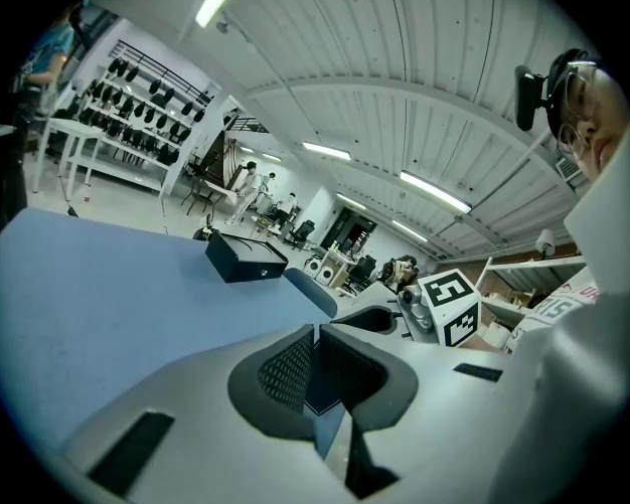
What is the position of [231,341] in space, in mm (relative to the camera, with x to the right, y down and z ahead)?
(-146, 159, 226)

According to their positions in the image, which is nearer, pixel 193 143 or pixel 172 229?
pixel 172 229

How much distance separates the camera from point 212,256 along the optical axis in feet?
1.251

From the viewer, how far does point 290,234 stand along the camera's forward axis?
173.22 inches

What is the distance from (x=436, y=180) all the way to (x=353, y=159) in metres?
1.898

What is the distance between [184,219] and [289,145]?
3.343 meters

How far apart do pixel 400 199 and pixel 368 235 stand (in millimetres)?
1360

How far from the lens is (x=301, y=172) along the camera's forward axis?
4.355m

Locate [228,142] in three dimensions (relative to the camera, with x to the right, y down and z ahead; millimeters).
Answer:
(-2999, -3847, 4201)

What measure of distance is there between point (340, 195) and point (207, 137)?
453.8 centimetres

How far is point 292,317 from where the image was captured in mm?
394

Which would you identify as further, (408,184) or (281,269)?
(408,184)

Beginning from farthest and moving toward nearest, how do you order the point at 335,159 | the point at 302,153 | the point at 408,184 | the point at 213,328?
the point at 302,153
the point at 335,159
the point at 408,184
the point at 213,328

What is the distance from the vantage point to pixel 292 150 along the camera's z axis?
3836mm

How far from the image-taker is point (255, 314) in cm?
32.2

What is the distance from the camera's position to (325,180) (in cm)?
433.3

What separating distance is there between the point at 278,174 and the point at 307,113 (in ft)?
7.524

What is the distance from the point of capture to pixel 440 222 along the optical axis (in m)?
3.212

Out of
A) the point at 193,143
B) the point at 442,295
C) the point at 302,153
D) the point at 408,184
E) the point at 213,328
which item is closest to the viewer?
the point at 442,295

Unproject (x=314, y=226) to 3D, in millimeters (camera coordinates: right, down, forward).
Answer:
(-14, -737, 4387)

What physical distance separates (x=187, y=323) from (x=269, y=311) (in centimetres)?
19.5

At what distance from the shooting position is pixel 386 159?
256.3cm

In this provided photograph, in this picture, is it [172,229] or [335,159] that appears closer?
[172,229]
